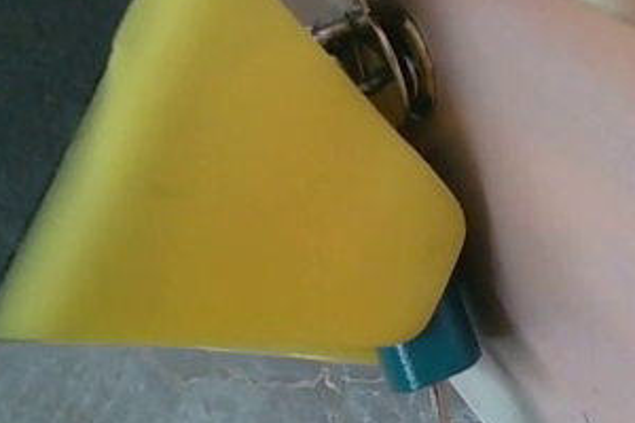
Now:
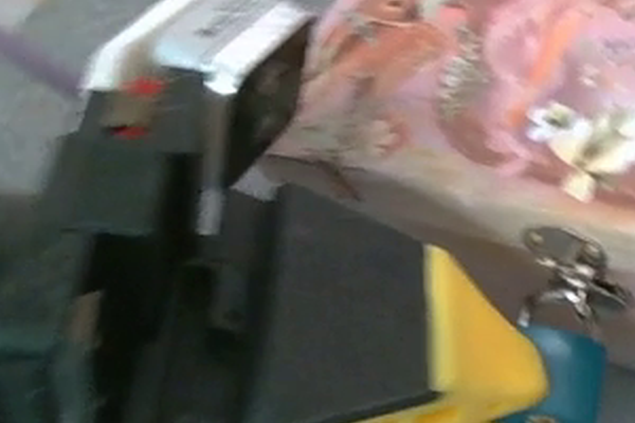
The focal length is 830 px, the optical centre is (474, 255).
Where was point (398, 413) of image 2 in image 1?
moved
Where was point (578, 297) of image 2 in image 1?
moved
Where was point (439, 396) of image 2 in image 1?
moved
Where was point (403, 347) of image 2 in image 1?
moved
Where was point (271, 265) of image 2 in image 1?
moved
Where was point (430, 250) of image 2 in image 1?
moved
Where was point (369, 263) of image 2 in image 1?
moved
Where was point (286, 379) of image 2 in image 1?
moved
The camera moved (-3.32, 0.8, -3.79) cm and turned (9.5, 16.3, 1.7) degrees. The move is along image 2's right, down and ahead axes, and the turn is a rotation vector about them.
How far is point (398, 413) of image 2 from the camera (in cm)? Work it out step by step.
Match in image 1: it moved, so can't triangulate
Depth by eye ≈ 15.9 cm
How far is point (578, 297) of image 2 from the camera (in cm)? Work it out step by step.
Match in image 1: it moved, so can't triangulate
Depth by eye ≈ 21.1 cm
